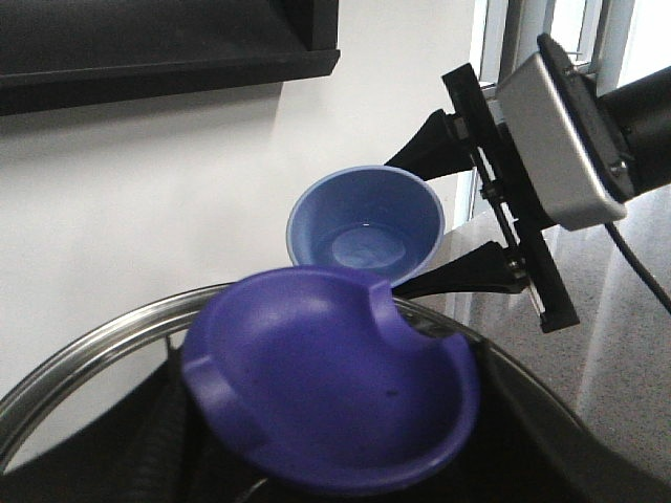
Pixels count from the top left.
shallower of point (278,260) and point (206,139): point (206,139)
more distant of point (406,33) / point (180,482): point (406,33)
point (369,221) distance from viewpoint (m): 0.326
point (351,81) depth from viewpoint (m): 0.591
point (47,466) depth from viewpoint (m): 0.067
